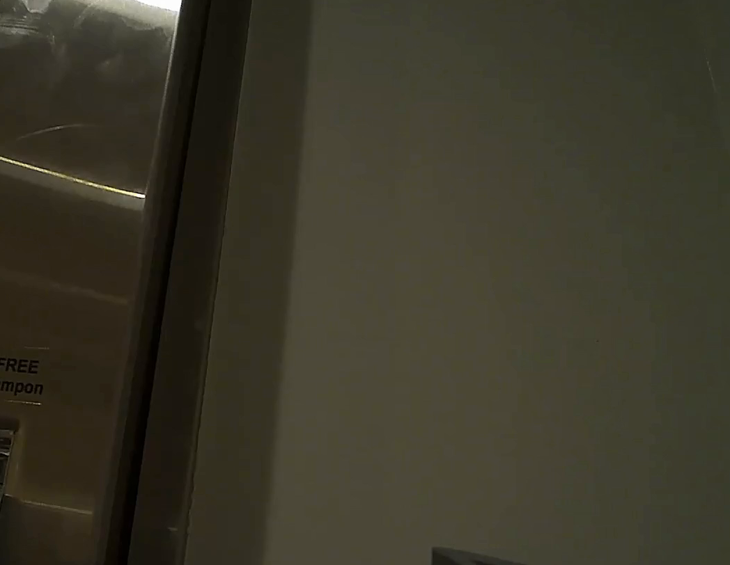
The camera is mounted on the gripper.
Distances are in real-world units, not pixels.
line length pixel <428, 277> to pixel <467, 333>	3.3 centimeters.
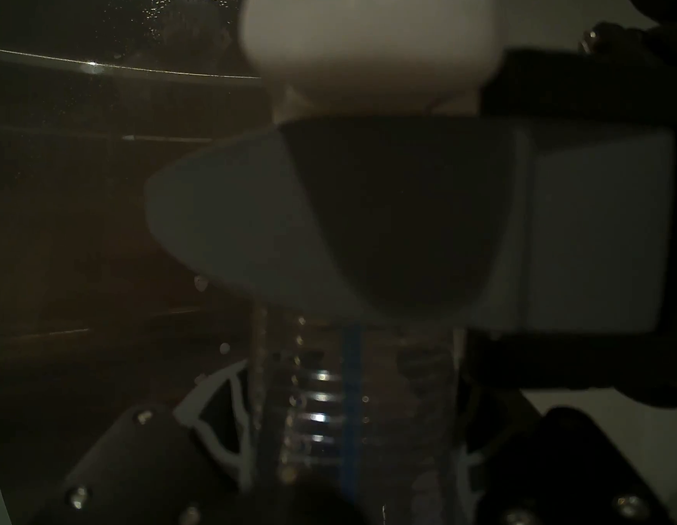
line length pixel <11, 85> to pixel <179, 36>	9.0 centimeters.
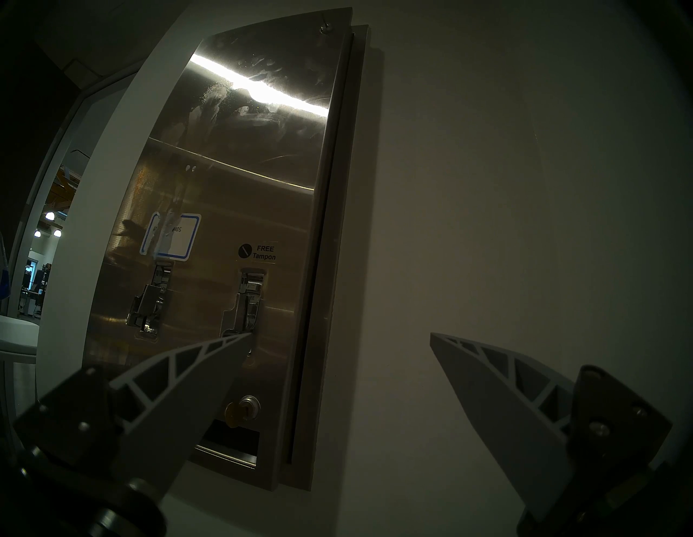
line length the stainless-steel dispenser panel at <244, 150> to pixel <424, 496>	43.8 centimeters.
